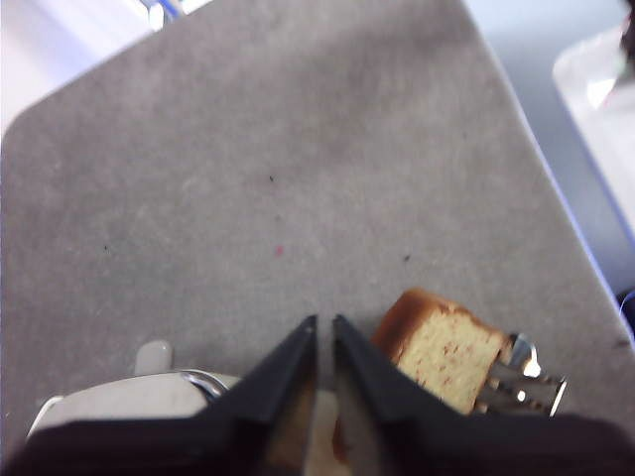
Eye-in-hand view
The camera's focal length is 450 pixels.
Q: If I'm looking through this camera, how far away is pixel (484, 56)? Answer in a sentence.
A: Along the camera's viewing axis, pixel (484, 56) is 427 millimeters out.
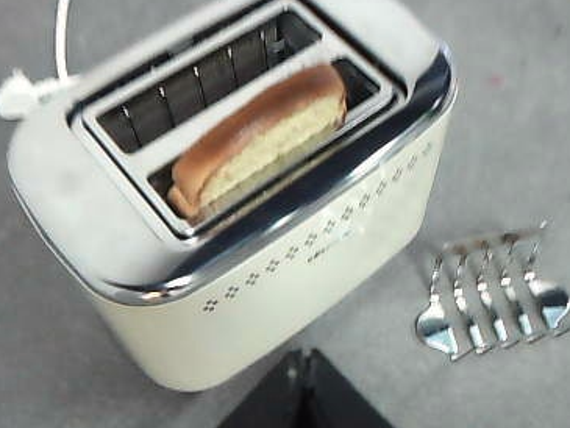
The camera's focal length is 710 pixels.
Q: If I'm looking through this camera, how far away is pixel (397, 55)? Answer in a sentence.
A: Along the camera's viewing axis, pixel (397, 55) is 417 millimeters out.
